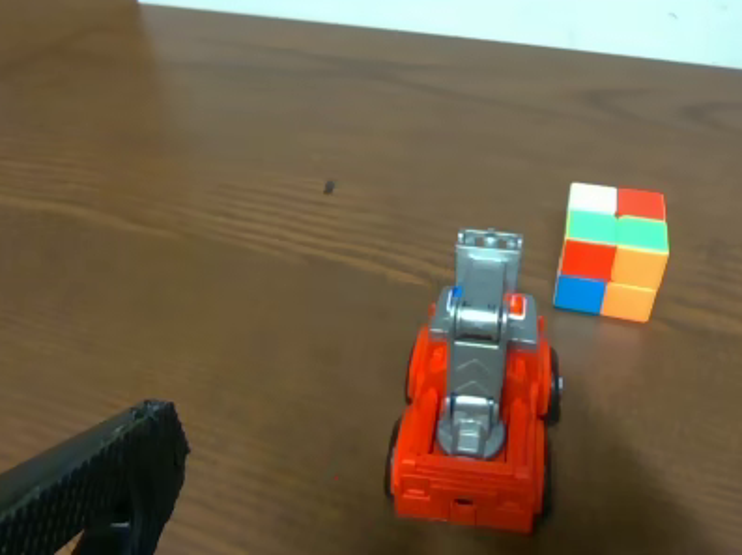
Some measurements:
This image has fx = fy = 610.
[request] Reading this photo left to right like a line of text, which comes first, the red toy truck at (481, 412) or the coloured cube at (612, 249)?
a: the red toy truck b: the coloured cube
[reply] a
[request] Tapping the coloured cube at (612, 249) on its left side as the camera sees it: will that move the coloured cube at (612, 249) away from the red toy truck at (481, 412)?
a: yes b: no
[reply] a
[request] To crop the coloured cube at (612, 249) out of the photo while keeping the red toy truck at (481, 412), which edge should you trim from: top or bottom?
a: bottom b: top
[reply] b
